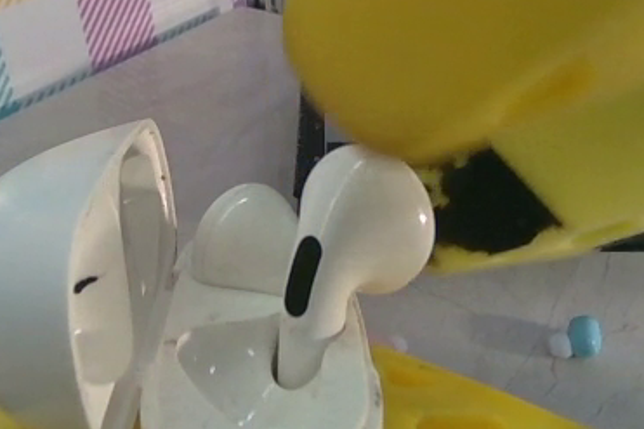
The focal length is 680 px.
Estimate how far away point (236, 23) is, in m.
0.737
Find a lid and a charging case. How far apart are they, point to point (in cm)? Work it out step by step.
Lid: pixel (63, 252), depth ≈ 5.2 cm
Charging case: pixel (108, 310), depth ≈ 6.1 cm
Gap in the image plane ≈ 0.7 cm
Depth gap = 6.1 - 5.2 = 0.9 cm
Straight-line distance = sqrt(gap in the image plane^2 + depth gap^2) = sqrt(0.7^2 + 0.9^2) = 1.1 cm
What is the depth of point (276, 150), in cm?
50.5
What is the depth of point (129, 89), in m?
0.614
